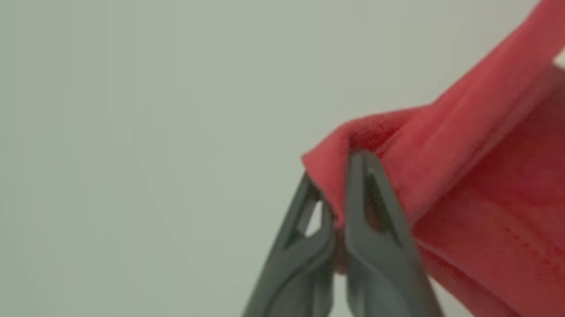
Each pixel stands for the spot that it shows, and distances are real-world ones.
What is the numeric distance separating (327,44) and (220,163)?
0.331 ft

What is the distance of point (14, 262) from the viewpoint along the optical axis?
0.34m

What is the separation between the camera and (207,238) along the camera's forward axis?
338mm

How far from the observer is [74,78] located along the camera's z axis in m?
0.34

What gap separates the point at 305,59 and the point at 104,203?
6.12 inches

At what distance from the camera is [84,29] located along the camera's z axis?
33.5 cm

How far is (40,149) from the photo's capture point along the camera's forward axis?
13.43 inches

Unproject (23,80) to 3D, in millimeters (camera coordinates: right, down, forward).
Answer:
(-163, -50, 341)

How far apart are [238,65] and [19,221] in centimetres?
17.1

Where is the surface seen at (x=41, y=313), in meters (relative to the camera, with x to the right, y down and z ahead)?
(-0.153, 0.099, 0.344)

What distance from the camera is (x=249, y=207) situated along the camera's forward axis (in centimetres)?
33.5

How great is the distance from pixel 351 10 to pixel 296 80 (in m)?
0.06

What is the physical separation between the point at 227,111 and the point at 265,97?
0.03 meters

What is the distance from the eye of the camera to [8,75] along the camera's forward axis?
0.34 metres

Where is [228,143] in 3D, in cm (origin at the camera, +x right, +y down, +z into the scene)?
(-3.3, -1.0, 33.1)

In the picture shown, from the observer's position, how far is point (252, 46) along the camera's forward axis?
325 mm

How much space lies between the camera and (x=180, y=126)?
333 mm
